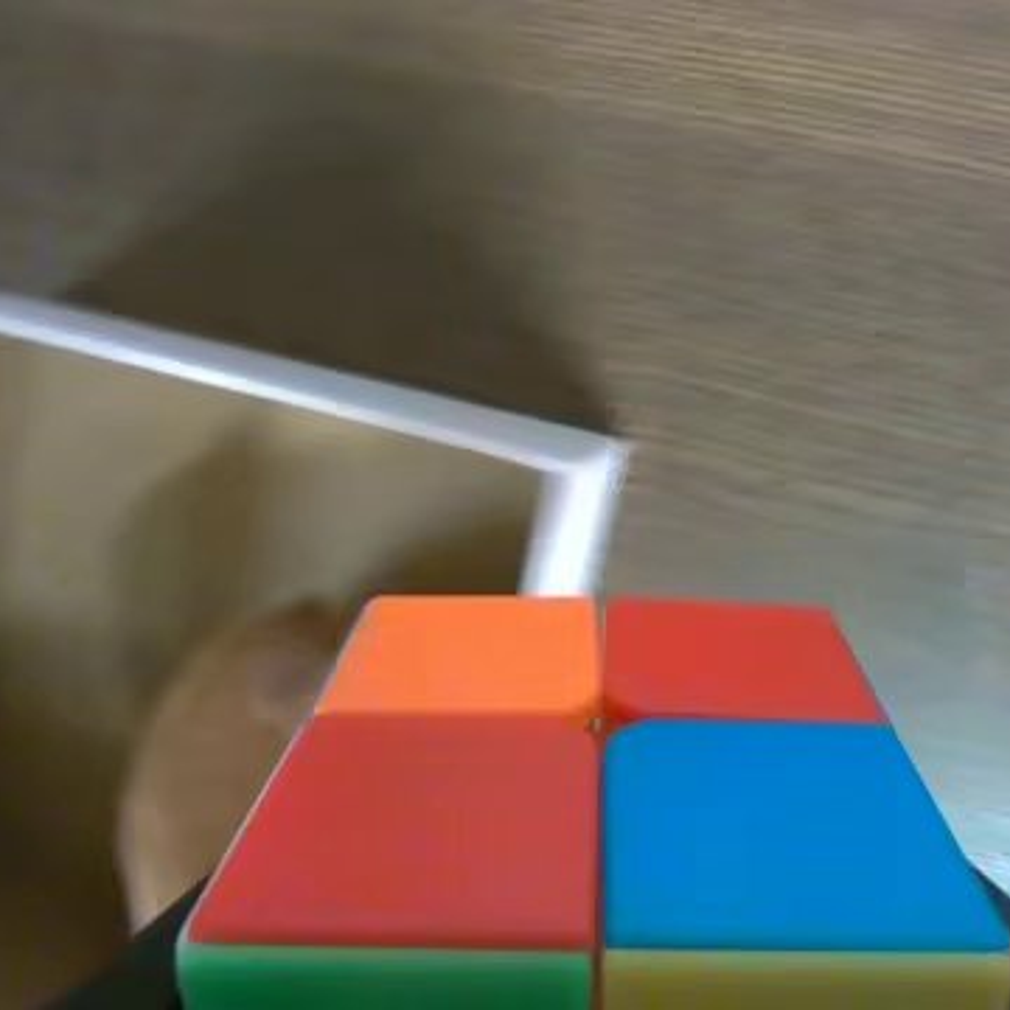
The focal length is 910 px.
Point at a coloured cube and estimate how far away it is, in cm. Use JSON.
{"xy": [708, 660], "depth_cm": 8.7}
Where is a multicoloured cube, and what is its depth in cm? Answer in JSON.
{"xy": [590, 803], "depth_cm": 6.6}
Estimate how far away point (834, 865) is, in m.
0.062
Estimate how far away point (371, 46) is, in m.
0.264
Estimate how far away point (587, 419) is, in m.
0.268
